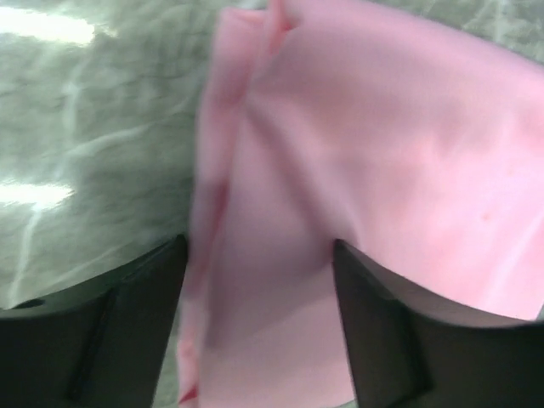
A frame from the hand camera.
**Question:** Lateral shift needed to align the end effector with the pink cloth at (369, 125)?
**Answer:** I'd say 4.6 cm right.

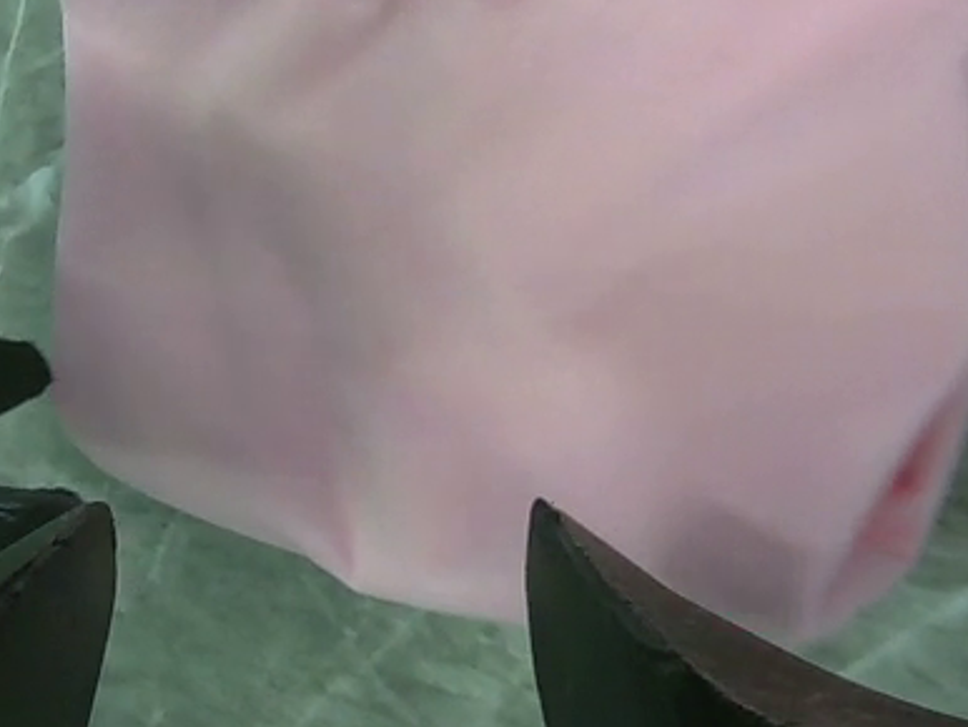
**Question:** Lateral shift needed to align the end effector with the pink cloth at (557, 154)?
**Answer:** I'd say 4.8 cm right.

